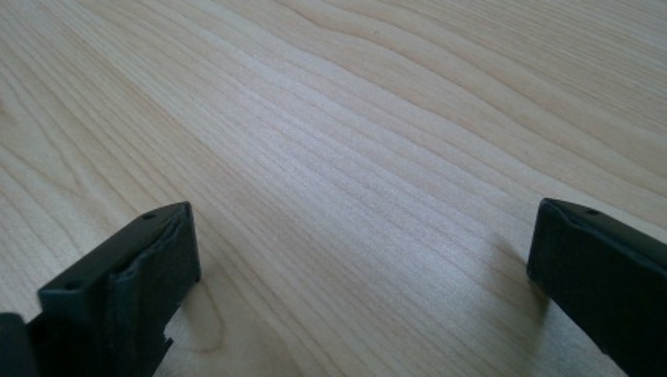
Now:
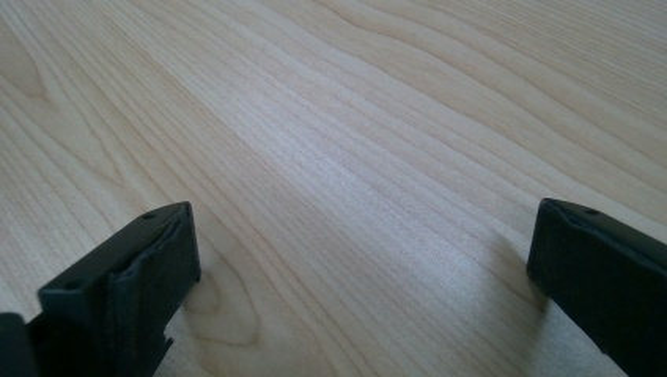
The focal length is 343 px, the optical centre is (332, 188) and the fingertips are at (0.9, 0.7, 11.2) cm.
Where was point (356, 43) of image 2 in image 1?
[319, 42]
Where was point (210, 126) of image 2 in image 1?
[172, 132]
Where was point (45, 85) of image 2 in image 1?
[1, 98]
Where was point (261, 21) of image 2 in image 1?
[223, 24]
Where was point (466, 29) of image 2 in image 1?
[428, 24]
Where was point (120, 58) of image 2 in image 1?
[79, 67]
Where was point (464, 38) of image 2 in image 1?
[426, 33]
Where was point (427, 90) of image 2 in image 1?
[389, 86]
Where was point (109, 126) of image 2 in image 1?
[68, 136]
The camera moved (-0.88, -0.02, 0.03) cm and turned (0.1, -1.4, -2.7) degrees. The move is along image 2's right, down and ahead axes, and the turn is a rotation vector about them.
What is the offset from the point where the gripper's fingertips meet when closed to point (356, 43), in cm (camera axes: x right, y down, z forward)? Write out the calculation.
In image 1: (319, 42)
Lens distortion: small
Corrected for the turn = (319, 42) rotated by (-0.1, 1.4, 2.7) degrees = (334, 43)
Parallax in x = 334 - 356 = -22 px
Pixels from centre = 334 - 332 = 2 px
Depth = (focal length × move right - pixels from centre × move ahead) / parallax = (343 × (-0.88) - 2 × 0.03) / (-22) = (-301.84 - 0.06) / (-22) = -301.9 / (-22) = 13.7 cm
Right of the camera = (x - centre x) × depth / focal length = (356 - 332) × 13.7 / 343 = 1.0 cm
Down from the camera = (y - centre y) × depth / focal length = (43 - 188) × 13.7 / 343 = -5.8 cm
From the fingertips = (right, down, depth) - fingertips = (1.0, -5.8, 13.7) - (0.9, 0.7, 11.2) = (0.1, -6.5, 2.5) cm
Between the fingers? no
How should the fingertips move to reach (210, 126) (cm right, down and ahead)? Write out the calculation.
In image 1: (172, 132)
Lens distortion: small
Corrected for the turn = (172, 132) rotated by (-0.1, 1.4, 2.7) degrees = (185, 126)
Parallax in x = 185 - 210 = -25 px
Pixels from centre = 185 - 332 = -147 px
Depth = (focal length × move right - pixels from centre × move ahead) / parallax = (343 × (-0.88) - (-147) × 0.03) / (-25) = (-301.84 - (-4.41)) / (-25) = -297.43 / (-25) = 11.9 cm
Right of the camera = (x - centre x) × depth / focal length = (210 - 332) × 11.9 / 343 = -4.2 cm
Down from the camera = (y - centre y) × depth / focal length = (126 - 188) × 11.9 / 343 = -2.2 cm
From the fingertips = (right, down, depth) - fingertips = (-4.2, -2.2, 11.9) - (0.9, 0.7, 11.2) = (-5.1, -2.9, 0.7) cm
Between the fingers? no
